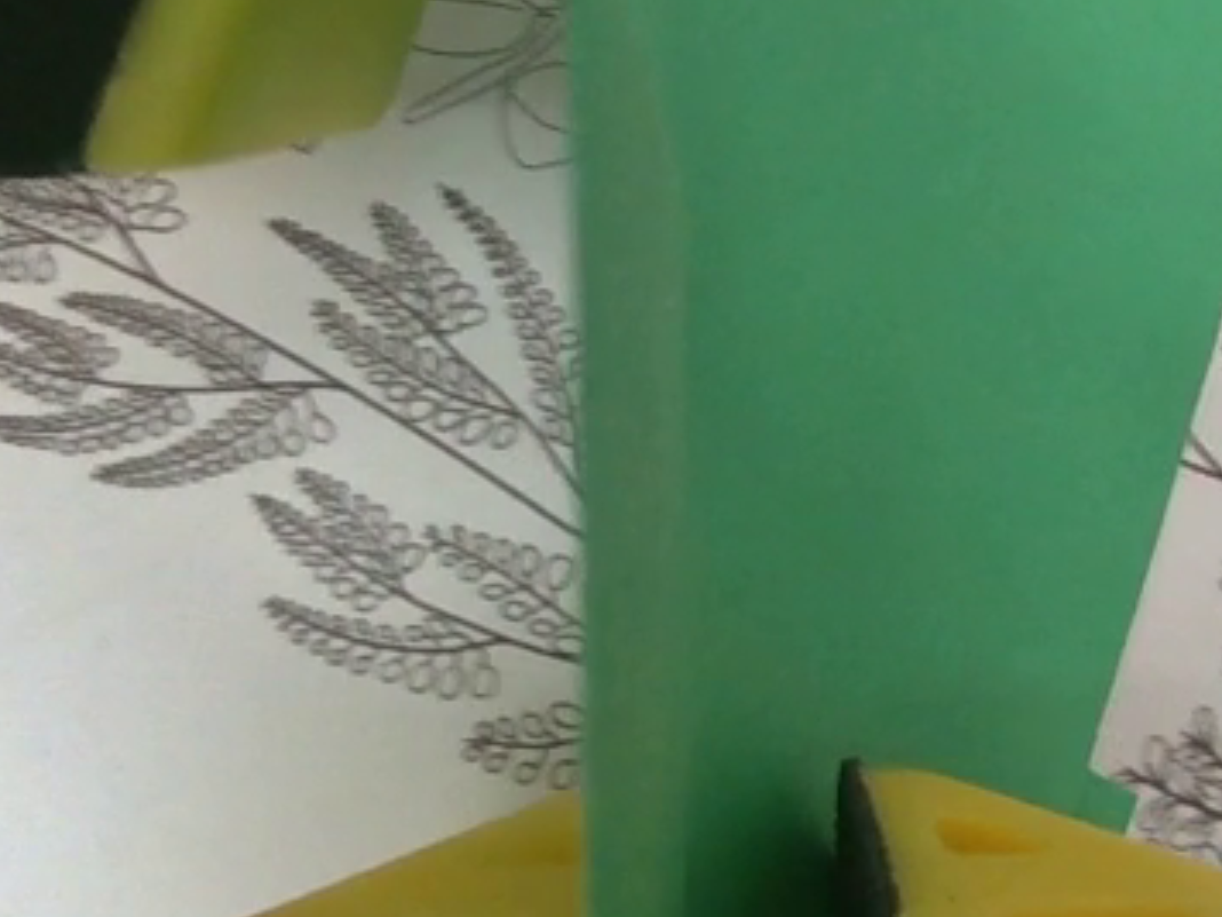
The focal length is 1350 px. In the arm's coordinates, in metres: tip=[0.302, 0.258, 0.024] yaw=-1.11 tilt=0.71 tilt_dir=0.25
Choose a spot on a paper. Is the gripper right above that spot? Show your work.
Paper: pixel (911, 187)
Where the gripper would land: (749, 823)
Gap right in the picture ~ 0.015 m
Gap up in the picture ~ 0.051 m
Picture right, in the arm's axes = (cos(yaw), sin(yaw)) = (cos(-1.11), sin(-1.11)) = (0.445, -0.896)
Picture up, in the arm's axes = (-sin(yaw), cos(yaw)) = (0.896, 0.445)
Move = gap right * picture right + gap up * picture up = 0.015 * (0.445, -0.896) + 0.051 * (0.896, 0.445) = (0.052, 0.009) m
Target = tip + move = (0.302, 0.258) + (0.052, 0.009) = (0.354, 0.267) m
Length of the move = sqrt(0.052**2 + 0.009**2) = 0.053 m
Lined up (within 0.02 m)? 0.053 >= 0.02, so no
